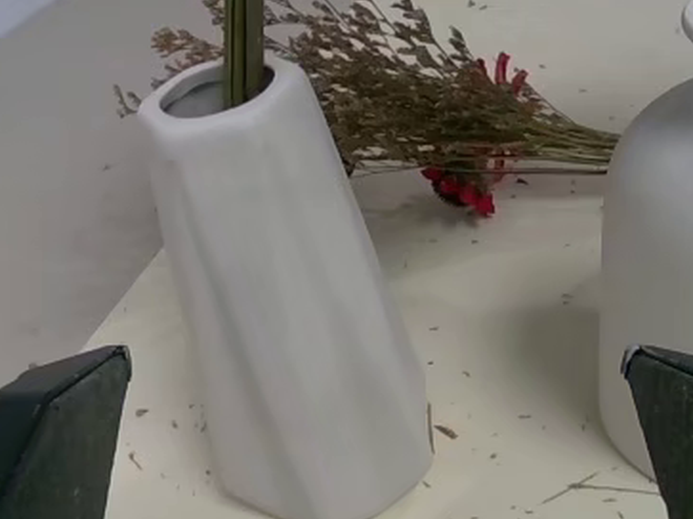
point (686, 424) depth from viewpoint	9 cm.
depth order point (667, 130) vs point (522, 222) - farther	Point (522, 222).
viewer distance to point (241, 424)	21 cm.
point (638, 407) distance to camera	11 cm.
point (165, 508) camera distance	25 cm.
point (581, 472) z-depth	23 cm.
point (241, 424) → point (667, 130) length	13 cm.
